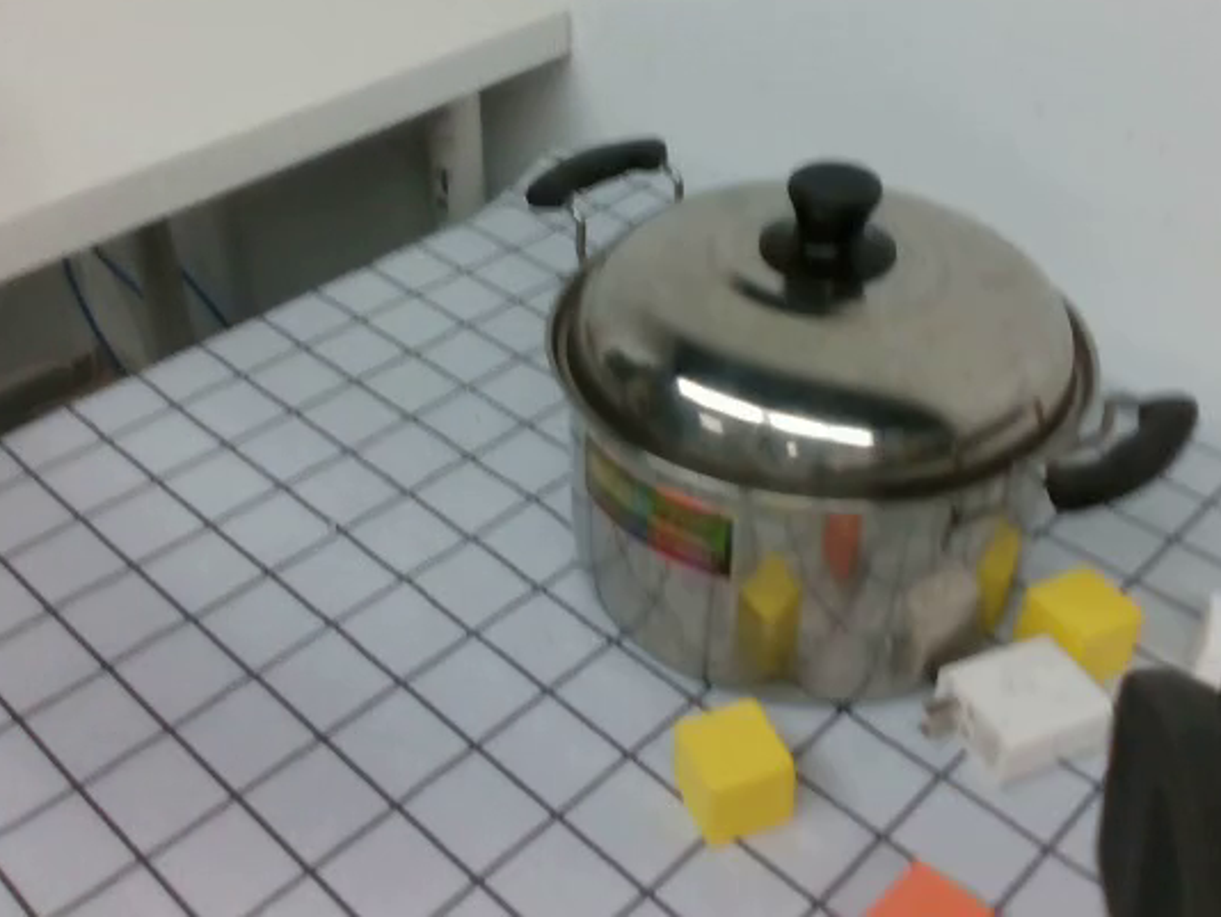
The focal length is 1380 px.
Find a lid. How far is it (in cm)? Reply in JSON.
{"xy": [849, 341], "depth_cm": 50.1}
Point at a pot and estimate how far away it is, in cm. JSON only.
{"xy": [700, 517], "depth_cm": 50.5}
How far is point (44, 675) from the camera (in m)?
0.562
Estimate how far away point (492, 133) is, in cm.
106.3
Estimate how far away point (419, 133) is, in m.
1.021
